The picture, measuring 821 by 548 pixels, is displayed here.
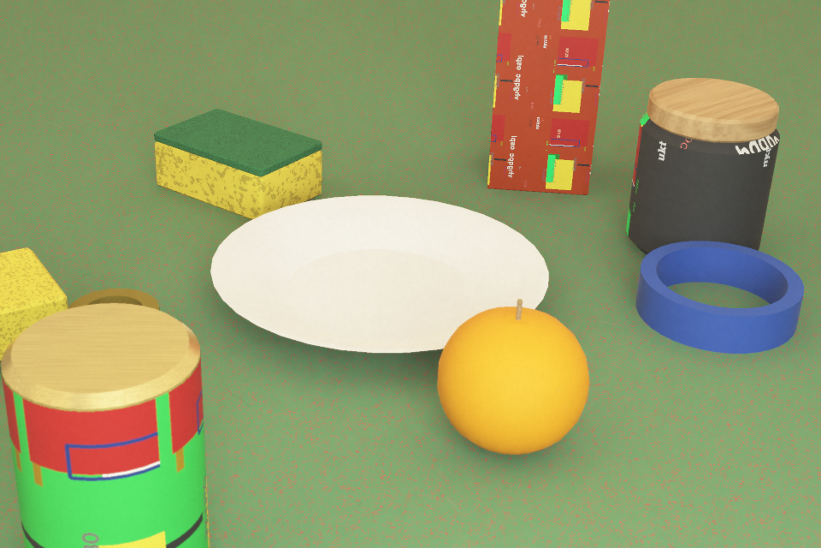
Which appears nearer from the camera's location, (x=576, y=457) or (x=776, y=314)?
(x=576, y=457)

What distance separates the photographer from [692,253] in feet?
2.524

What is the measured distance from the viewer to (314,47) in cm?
116.5

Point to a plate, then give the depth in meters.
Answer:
(375, 271), 0.767 meters

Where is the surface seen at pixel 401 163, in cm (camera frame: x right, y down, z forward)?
(-0.7, -8.1, 92.8)

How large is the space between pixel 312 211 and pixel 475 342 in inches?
9.79

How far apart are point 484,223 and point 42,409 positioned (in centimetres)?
39.8

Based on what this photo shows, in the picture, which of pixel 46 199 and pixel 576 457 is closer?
pixel 576 457

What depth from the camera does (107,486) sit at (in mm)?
464

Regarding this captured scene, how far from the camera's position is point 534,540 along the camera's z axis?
556 millimetres

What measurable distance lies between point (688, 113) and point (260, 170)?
271 millimetres

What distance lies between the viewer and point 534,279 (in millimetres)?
733

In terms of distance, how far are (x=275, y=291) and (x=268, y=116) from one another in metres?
0.304

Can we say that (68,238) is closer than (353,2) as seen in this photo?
Yes

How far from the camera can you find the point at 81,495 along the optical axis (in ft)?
1.526

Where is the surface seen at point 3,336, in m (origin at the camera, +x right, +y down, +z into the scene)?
(-0.210, 0.033, 0.651)

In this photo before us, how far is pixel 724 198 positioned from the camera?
765 mm

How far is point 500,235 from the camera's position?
78.4 cm
